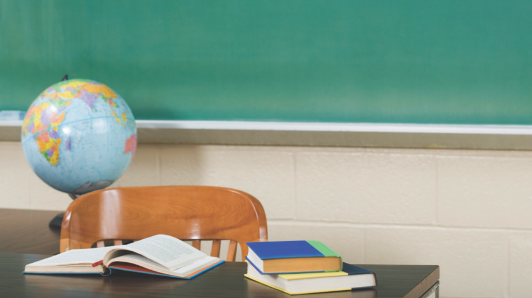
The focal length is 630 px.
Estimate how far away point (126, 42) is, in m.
1.998
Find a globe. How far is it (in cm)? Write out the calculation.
Location: (78, 136)
Endpoints: (60, 190), (96, 82)
Apparent span = sqrt((96 - 60)^2 + (190 - 82)^2) = 114 px
True span ≈ 29.1 cm
Depth = focal length * true span / apparent span = 630 * 29.1 / 114 = 160.8 cm
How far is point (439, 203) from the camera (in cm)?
180.3
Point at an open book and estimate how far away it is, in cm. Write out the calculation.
Location: (131, 258)
Endpoints: (25, 266), (222, 260)
Apparent span = sqrt((222 - 25)^2 + (266 - 260)^2) = 197 px
True span ≈ 33.0 cm
Depth = focal length * true span / apparent span = 630 * 33.0 / 197 = 105.5 cm
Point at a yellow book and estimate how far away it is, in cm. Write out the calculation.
Location: (315, 280)
Endpoints: (244, 275), (376, 279)
Apparent span = sqrt((376 - 244)^2 + (279 - 275)^2) = 132 px
True span ≈ 19.9 cm
Depth = focal length * true span / apparent span = 630 * 19.9 / 132 = 95.0 cm
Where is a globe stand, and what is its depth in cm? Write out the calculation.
Location: (61, 215)
Endpoints: (51, 228), (75, 194)
Apparent span = sqrt((75 - 51)^2 + (228 - 194)^2) = 42 px
True span ≈ 10.9 cm
Depth = focal length * true span / apparent span = 630 * 10.9 / 42 = 163.5 cm
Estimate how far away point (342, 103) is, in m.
1.861
